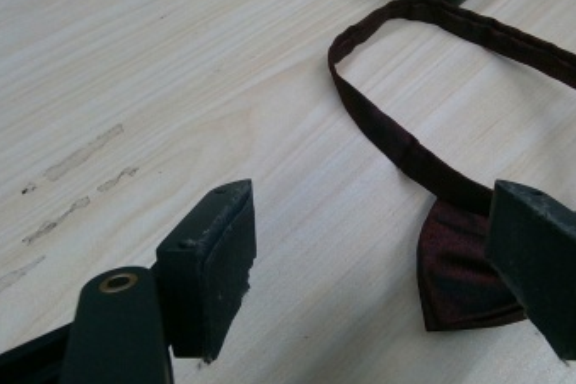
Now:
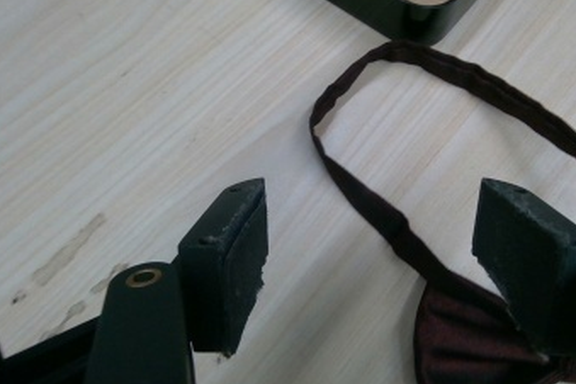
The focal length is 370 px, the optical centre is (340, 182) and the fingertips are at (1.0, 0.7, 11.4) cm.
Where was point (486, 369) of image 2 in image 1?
[490, 280]
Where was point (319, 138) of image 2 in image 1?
[338, 73]
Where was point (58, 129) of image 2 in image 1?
[94, 56]
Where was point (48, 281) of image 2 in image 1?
[59, 177]
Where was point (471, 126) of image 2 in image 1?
[485, 75]
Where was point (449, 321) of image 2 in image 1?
[455, 230]
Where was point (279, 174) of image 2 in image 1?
[295, 102]
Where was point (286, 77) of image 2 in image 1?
[310, 26]
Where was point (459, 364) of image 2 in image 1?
[465, 272]
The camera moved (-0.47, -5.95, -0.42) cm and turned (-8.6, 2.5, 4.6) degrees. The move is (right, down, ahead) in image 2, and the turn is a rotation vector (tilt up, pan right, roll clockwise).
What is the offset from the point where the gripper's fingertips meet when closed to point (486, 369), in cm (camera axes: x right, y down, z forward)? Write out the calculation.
In image 1: (490, 280)
Lens distortion: small
With the camera's turn undone = (490, 280) rotated by (8.6, -2.5, -4.6) degrees = (473, 210)
Parallax in y = 210 − 369 = -159 px
Pixels from centre = 210 − 182 = 28 px
Depth = (focal length × move down − pixels from centre × move ahead) ÷ parallax = (370 × (-5.95) − 28 × (-0.42)) ÷ (-159) = (-2201.5 − (-11.76)) ÷ (-159) = -2189.74 ÷ (-159) = 13.8 cm
Right of the camera = (x − centre x) × depth ÷ focal length = (486 − 340) × 13.8 ÷ 370 = 5.4 cm
Down from the camera = (y − centre y) × depth ÷ focal length = (369 − 182) × 13.8 ÷ 370 = 7.0 cm
Offset = (right, down, depth) − fingertips = (5.4, 7.0, 13.8) − (1.0, 0.7, 11.4) = (4.4, 6.3, 2.4) cm
Between the fingers? no
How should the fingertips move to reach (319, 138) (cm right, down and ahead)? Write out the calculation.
In image 1: (338, 73)
Lens distortion: small
With the camera's turn undone = (338, 73) rotated by (8.6, -2.5, -4.6) degrees = (310, 10)
Parallax in y = 10 − 138 = -128 px
Pixels from centre = 10 − 182 = -172 px
Depth = (focal length × move down − pixels from centre × move ahead) ÷ parallax = (370 × (-5.95) − (-172) × (-0.42)) ÷ (-128) = (-2201.5 − 72.24) ÷ (-128) = -2273.74 ÷ (-128) = 17.8 cm
Right of the camera = (x − centre x) × depth ÷ focal length = (319 − 340) × 17.8 ÷ 370 = -1.0 cm
Down from the camera = (y − centre y) × depth ÷ focal length = (138 − 182) × 17.8 ÷ 370 = -2.1 cm
Offset = (right, down, depth) − fingertips = (-1.0, -2.1, 17.8) − (1.0, 0.7, 11.4) = (-2.0, -2.8, 6.4) cm
Between the fingers? no
